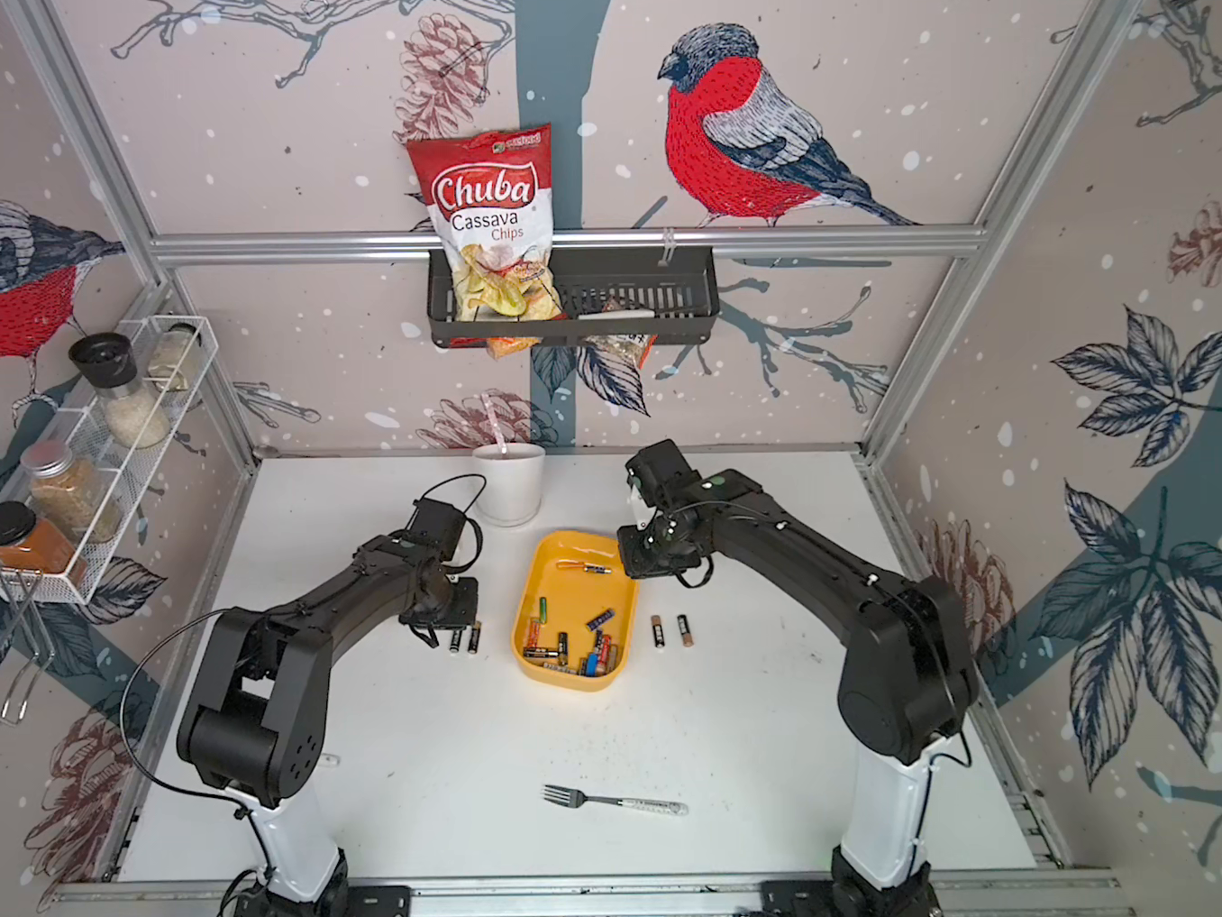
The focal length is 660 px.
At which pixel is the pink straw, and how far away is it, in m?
(497, 431), 1.100 m
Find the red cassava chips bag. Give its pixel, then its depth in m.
(499, 240), 0.860 m
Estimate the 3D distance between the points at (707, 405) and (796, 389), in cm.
16.2
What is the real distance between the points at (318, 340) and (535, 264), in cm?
42.4
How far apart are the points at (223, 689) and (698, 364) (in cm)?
94.9
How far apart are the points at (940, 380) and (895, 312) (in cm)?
13.7
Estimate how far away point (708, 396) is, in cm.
121.9
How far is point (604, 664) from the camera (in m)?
0.947
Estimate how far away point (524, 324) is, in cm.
88.8
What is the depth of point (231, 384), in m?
1.163
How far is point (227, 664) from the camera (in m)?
0.500
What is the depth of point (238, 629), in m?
0.504
